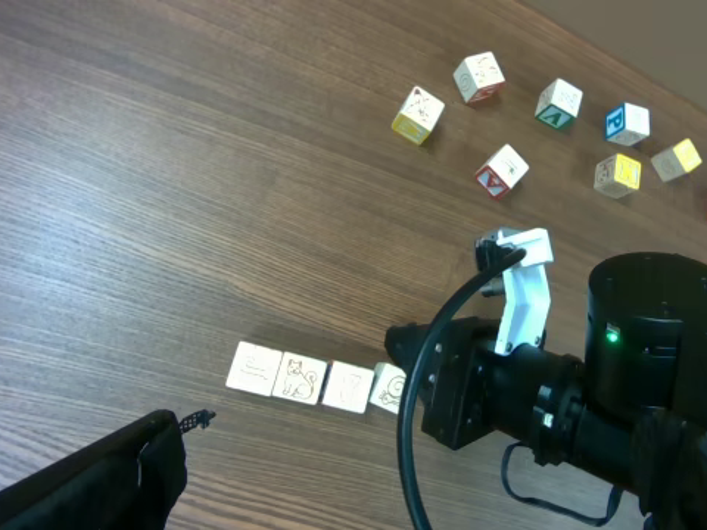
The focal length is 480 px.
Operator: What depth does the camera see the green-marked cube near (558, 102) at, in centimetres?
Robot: 44.4 centimetres
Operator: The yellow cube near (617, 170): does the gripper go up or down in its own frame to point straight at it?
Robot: down
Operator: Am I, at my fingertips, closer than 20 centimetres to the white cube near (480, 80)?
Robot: no
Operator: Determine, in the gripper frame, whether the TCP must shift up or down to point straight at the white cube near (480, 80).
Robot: up
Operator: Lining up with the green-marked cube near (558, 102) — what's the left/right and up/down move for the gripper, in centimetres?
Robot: right 13.0 centimetres and up 1.4 centimetres
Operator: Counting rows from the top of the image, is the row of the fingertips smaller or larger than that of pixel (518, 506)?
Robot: smaller
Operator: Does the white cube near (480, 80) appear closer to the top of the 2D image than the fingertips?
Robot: yes
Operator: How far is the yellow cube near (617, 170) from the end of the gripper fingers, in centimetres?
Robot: 42.4 centimetres
